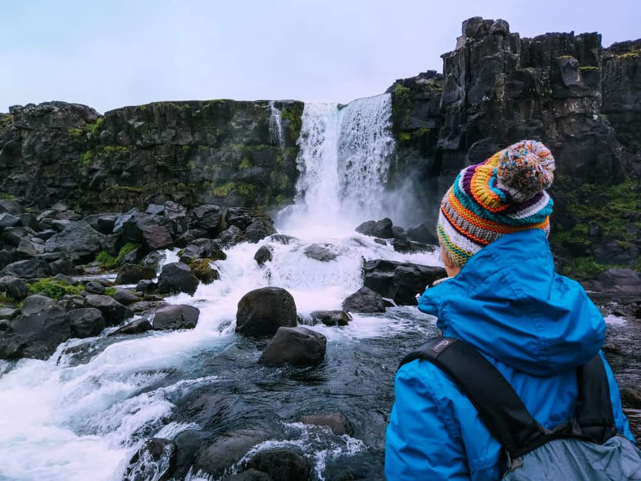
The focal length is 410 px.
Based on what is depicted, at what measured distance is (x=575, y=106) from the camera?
22.0 meters

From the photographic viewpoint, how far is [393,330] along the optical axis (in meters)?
11.0

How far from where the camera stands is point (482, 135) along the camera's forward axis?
21.6m

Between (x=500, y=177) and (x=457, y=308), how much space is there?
55 centimetres

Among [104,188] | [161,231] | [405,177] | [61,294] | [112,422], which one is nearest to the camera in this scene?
[112,422]

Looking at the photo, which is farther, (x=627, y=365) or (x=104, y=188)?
(x=104, y=188)

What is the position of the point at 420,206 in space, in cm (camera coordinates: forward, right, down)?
(2731, 674, -226)

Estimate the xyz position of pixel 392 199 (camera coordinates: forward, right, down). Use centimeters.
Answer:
(2778, 493, -278)

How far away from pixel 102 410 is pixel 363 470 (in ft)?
14.1

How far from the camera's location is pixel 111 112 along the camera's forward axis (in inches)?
1323

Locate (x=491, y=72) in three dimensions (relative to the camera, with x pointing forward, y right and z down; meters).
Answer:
(20.78, 8.76, -8.57)

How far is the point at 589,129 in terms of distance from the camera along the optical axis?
875 inches

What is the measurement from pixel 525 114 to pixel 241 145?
1998 cm

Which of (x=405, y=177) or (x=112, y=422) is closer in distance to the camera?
(x=112, y=422)

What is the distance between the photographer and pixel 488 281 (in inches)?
61.4

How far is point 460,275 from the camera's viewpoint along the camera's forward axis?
1688 millimetres

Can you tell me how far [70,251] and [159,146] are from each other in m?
16.1

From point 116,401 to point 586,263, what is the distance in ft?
72.9

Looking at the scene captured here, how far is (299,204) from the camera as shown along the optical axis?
30547 millimetres

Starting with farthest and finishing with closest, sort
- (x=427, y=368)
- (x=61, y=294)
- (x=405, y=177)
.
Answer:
(x=405, y=177)
(x=61, y=294)
(x=427, y=368)

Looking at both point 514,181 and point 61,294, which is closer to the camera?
point 514,181

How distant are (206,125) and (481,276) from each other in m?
33.5

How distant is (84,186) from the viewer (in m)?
35.4
